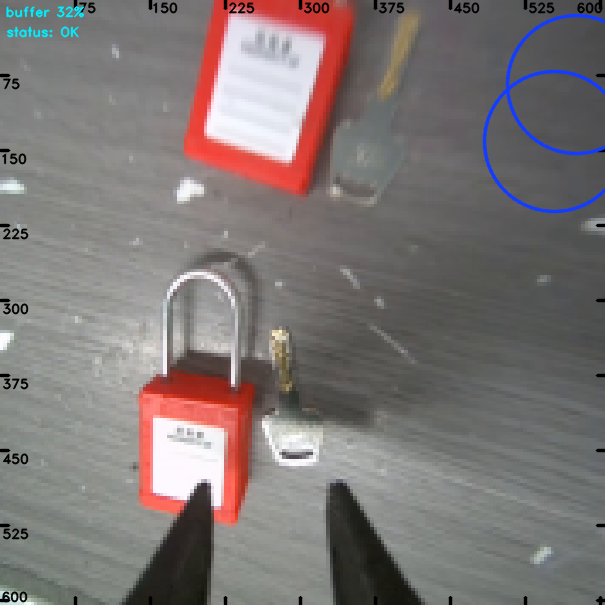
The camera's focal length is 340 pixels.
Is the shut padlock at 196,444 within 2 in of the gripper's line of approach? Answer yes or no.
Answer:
Yes
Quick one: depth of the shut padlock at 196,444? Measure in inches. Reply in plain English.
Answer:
The z-distance from the camera to the shut padlock at 196,444 is 4.7 in.
